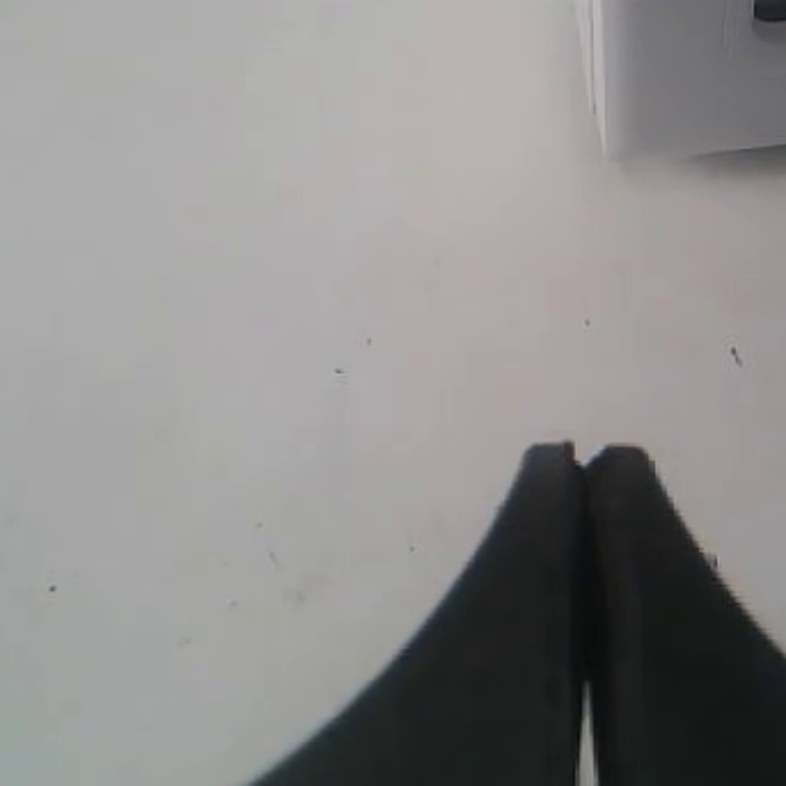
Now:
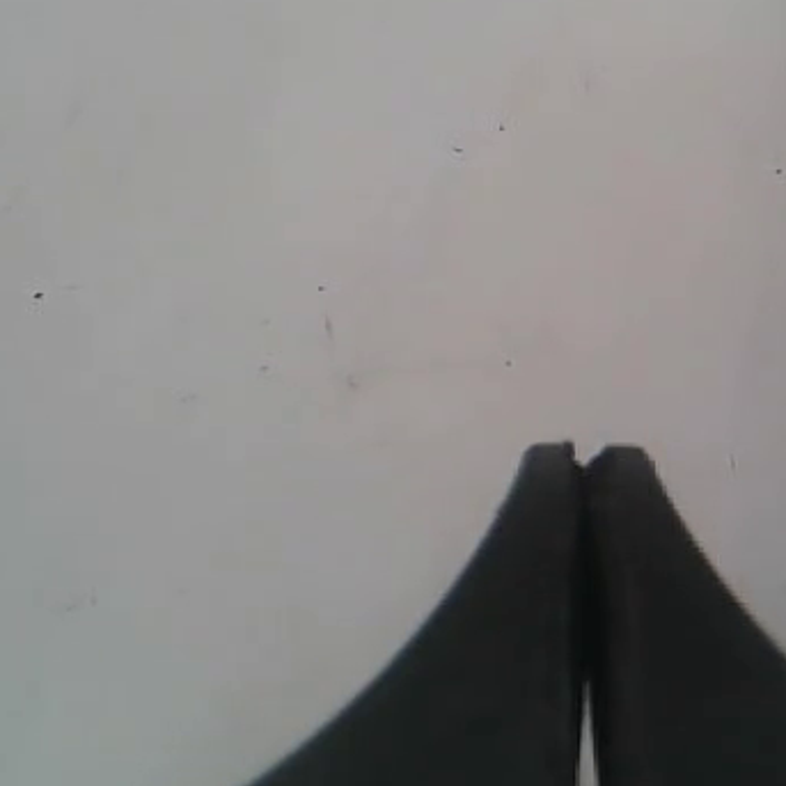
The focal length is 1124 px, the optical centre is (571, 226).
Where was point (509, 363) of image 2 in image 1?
[412, 548]
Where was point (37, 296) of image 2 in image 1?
[52, 590]
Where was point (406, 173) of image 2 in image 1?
[304, 402]
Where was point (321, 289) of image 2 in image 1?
[261, 525]
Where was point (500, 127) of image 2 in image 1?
[368, 339]
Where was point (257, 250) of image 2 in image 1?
[206, 505]
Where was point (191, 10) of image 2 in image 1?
[100, 296]
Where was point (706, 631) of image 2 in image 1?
on the gripper
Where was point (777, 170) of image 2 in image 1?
[586, 321]
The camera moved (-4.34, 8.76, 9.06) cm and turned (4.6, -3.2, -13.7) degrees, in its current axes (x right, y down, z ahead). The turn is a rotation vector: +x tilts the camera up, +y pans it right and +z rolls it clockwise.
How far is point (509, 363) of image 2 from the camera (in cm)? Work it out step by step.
In image 1: (412, 548)
Lens distortion: small
With the camera's turn undone = (412, 548) rotated by (-4.6, 3.2, 13.7) degrees = (388, 603)
Parallax in y = 603 − 363 = 240 px
Pixels from centre = 603 − 226 = 377 px
Depth = (focal length × move down − pixels from centre × move ahead) ÷ parallax = (1124 × 8.76 − 377 × 9.06) ÷ 240 = (9846.24 − 3415.62) ÷ 240 = 6430.62 ÷ 240 = 26.8 cm
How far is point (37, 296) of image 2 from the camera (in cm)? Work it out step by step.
In image 1: (52, 590)
Lens distortion: small
With the camera's turn undone = (52, 590) rotated by (-4.6, 3.2, 13.7) degrees = (33, 553)
Parallax in y = 553 − 296 = 257 px
Pixels from centre = 553 − 226 = 327 px
Depth = (focal length × move down − pixels from centre × move ahead) ÷ parallax = (1124 × 8.76 − 327 × 9.06) ÷ 257 = (9846.24 − 2962.62) ÷ 257 = 6883.62 ÷ 257 = 26.8 cm
